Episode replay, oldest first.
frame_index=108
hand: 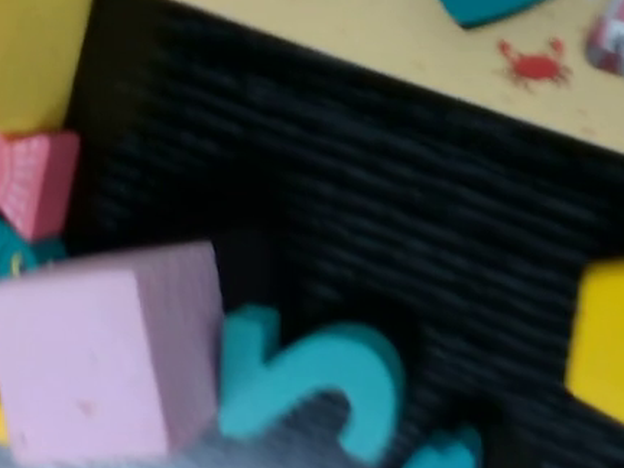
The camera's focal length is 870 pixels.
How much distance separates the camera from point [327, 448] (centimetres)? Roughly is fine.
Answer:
About 17 cm.
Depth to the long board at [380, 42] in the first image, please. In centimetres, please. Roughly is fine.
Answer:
About 14 cm.
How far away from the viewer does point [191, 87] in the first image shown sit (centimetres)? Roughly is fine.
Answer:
About 16 cm.
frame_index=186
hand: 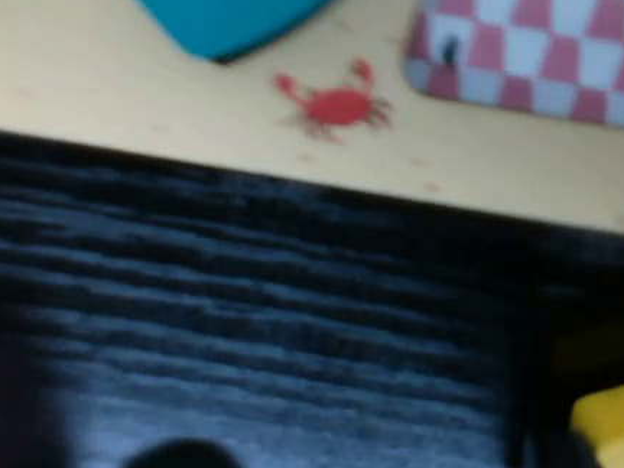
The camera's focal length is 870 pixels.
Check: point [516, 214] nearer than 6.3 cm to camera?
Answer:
No.
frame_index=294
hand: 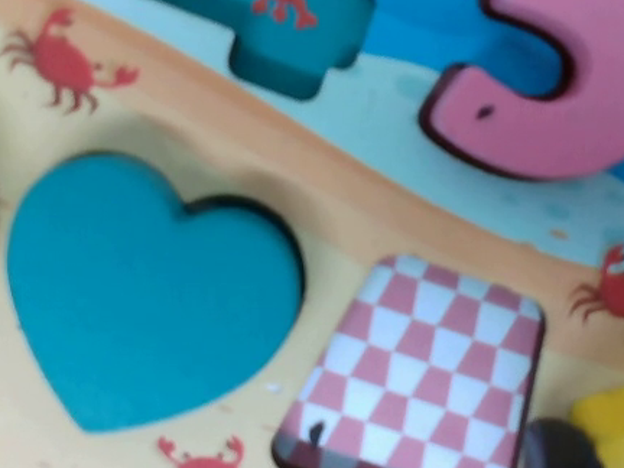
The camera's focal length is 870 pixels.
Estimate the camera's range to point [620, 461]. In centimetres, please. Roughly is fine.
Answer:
About 9 cm.
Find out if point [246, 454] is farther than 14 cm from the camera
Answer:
No.
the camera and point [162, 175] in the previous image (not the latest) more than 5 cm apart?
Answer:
Yes.
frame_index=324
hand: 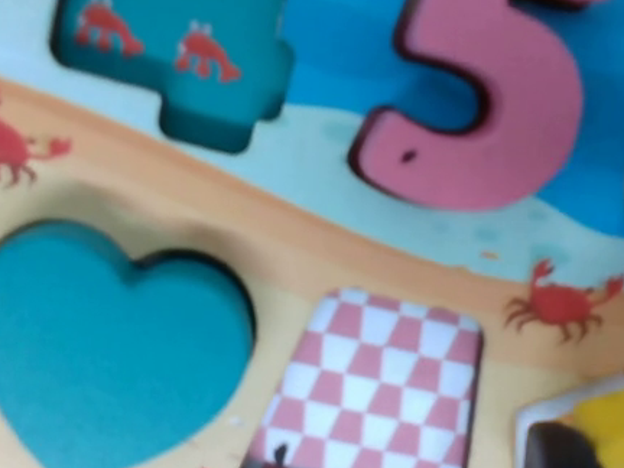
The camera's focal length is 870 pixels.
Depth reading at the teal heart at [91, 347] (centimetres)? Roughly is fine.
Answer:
About 10 cm.
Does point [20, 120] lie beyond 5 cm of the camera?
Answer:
Yes.
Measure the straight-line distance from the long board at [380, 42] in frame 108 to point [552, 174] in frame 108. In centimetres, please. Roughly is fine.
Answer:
About 4 cm.
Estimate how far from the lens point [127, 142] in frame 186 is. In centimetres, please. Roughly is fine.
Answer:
About 9 cm.
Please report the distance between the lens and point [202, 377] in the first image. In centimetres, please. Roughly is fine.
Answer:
About 16 cm.
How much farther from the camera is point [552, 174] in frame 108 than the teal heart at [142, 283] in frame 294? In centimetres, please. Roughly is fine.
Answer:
5 cm.
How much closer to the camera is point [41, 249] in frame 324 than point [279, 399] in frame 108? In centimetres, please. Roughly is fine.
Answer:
6 cm.
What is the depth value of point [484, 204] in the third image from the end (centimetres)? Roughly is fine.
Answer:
About 9 cm.
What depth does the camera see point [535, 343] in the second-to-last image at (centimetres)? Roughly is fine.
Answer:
About 10 cm.
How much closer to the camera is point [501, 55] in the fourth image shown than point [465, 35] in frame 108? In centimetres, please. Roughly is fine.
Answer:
5 cm.
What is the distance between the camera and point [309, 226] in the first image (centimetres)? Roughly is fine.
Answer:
About 16 cm.
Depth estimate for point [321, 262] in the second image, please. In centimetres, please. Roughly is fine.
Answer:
About 10 cm.
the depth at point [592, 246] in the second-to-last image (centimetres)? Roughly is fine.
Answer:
About 10 cm.
